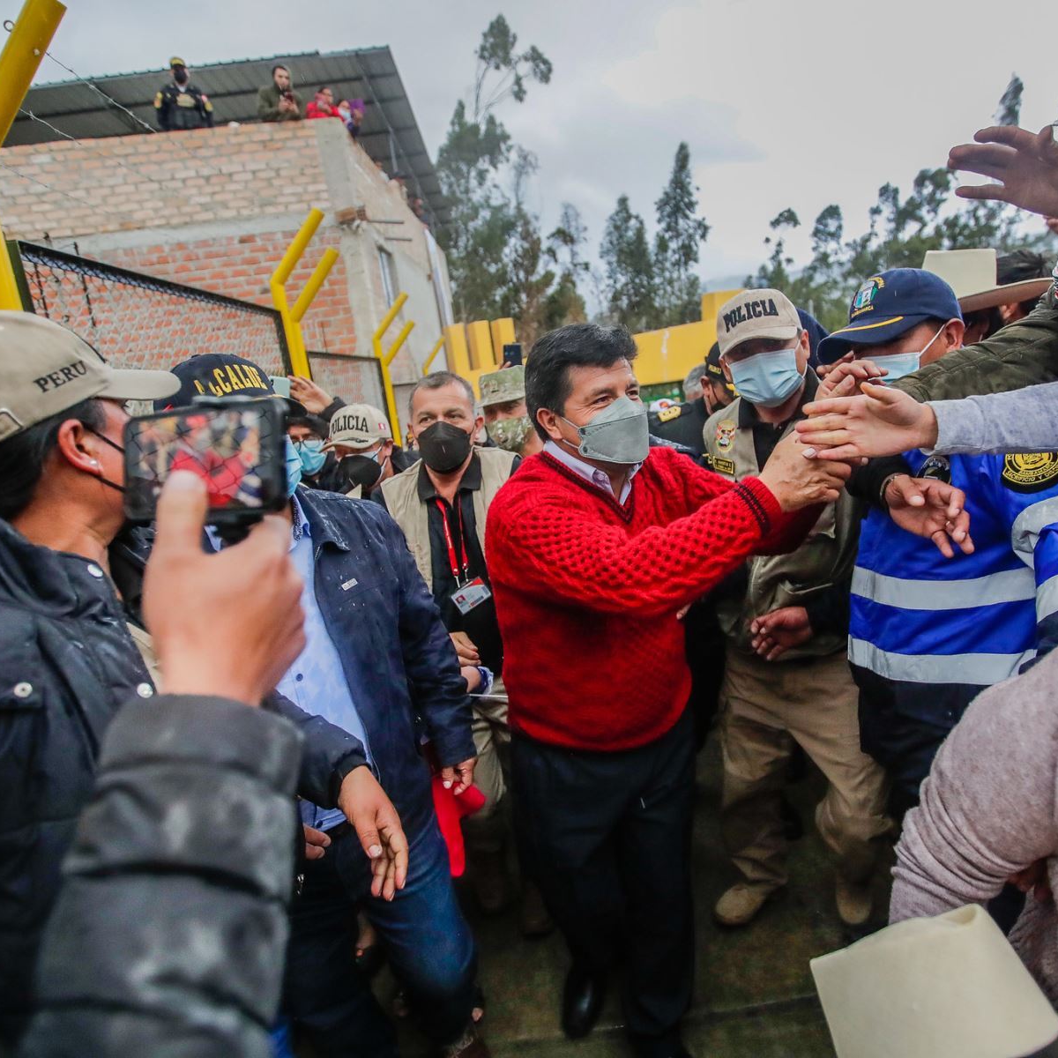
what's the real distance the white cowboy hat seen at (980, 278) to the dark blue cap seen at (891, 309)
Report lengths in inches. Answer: Roughly 35.8 inches in a straight line.
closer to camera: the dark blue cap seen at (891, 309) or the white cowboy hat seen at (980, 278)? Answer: The dark blue cap, I think.
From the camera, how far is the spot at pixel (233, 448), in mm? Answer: About 571 millimetres.
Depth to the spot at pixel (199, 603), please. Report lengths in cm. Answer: It's 50.0 centimetres away.
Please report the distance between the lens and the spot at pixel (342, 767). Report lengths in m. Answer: That's 0.984 metres.
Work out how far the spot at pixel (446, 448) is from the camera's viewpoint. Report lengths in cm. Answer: 162.2 centimetres.
